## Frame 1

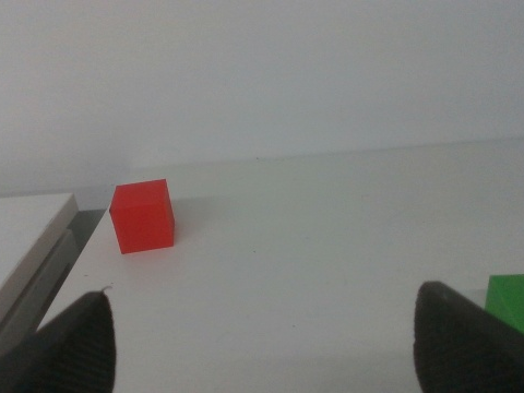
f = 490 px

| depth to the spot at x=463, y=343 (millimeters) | 95 |
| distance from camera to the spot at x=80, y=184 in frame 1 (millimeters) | 681 |
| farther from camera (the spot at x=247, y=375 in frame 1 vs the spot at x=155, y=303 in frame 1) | spot at x=155, y=303 in frame 1 |
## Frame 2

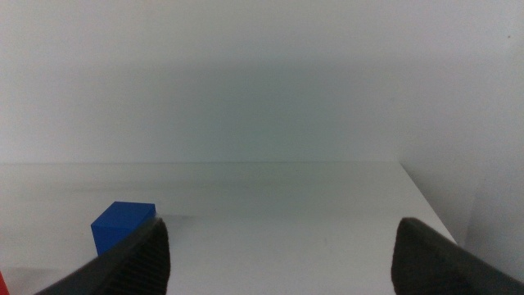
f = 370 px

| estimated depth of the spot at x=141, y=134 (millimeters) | 656 |
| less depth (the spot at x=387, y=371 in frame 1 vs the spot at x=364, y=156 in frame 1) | spot at x=387, y=371 in frame 1 |
